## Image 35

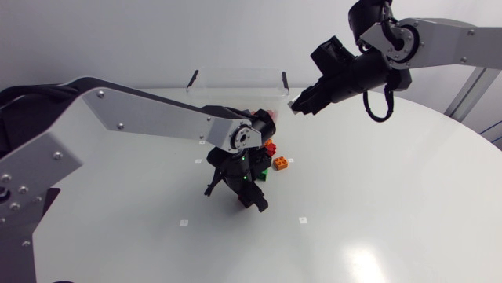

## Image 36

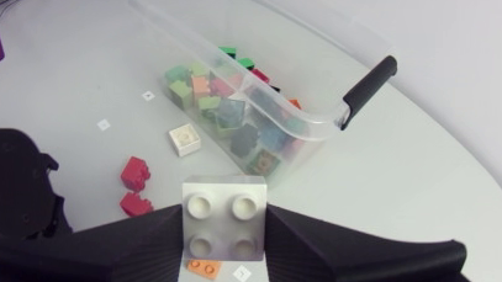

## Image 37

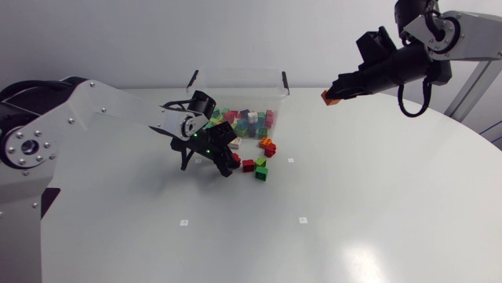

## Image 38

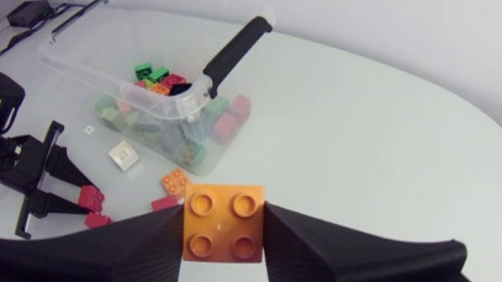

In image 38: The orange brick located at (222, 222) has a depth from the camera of 10.0 centimetres.
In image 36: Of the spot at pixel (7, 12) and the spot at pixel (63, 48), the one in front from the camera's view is the spot at pixel (63, 48).
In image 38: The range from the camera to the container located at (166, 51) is 42.9 centimetres.
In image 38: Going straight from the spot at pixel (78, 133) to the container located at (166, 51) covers 21.3 centimetres.
